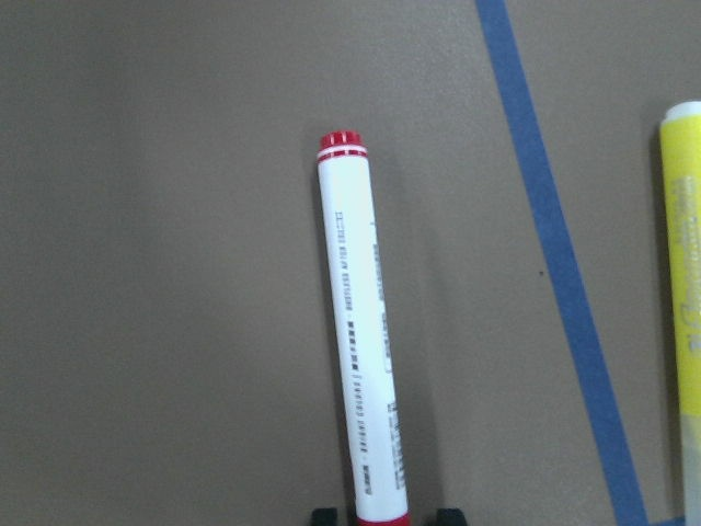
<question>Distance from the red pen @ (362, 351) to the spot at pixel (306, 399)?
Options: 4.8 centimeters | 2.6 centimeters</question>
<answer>2.6 centimeters</answer>
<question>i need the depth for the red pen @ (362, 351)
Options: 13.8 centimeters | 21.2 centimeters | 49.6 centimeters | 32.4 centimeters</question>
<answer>13.8 centimeters</answer>
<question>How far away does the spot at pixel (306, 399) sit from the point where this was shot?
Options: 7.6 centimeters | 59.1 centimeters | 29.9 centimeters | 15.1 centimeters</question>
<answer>15.1 centimeters</answer>
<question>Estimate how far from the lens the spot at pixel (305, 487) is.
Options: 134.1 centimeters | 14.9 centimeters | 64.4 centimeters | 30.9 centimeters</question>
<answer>14.9 centimeters</answer>
